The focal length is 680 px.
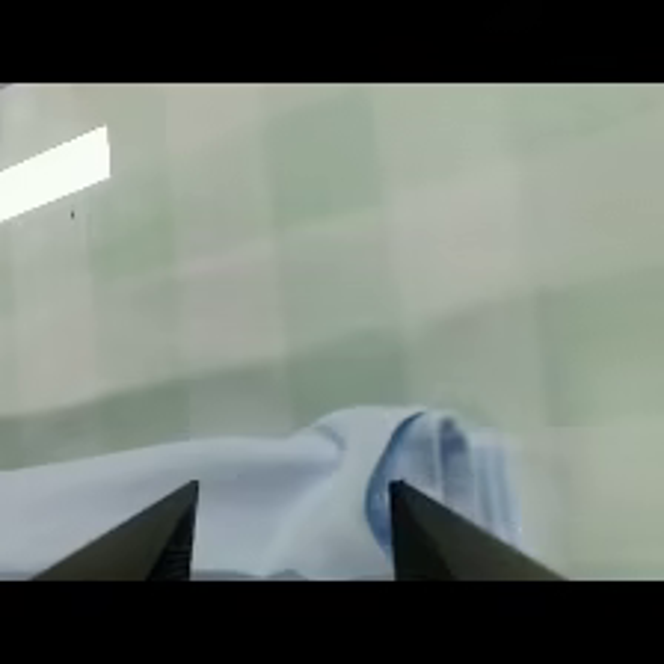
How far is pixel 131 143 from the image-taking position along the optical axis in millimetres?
273

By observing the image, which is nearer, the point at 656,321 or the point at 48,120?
the point at 656,321

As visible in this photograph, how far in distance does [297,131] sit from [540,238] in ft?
0.306

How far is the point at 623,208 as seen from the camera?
0.197 meters

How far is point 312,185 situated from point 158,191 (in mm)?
65

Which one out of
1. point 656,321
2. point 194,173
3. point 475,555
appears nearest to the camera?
point 475,555

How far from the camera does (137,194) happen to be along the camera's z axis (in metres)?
0.269

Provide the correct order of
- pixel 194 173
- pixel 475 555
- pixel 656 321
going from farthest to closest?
1. pixel 194 173
2. pixel 656 321
3. pixel 475 555

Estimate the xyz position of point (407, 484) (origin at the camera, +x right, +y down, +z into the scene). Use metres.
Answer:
(0.034, 0.033, 0.193)

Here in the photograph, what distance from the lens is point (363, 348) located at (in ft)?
0.737

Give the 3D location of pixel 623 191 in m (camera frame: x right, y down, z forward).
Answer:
(0.097, -0.051, 0.197)

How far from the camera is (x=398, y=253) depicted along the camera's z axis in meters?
0.223

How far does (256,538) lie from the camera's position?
229mm

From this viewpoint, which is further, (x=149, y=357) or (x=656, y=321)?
(x=149, y=357)

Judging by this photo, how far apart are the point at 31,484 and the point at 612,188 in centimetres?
23.4

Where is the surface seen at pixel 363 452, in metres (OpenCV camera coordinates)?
(0.024, 0.027, 0.219)

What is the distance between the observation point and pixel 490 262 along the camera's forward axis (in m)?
0.210

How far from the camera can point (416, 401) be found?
0.708 ft

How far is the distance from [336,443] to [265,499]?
3.1cm

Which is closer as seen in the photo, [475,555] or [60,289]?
[475,555]

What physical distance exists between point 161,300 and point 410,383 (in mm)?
102

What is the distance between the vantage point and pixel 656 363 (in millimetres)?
191

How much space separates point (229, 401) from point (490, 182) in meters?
0.114
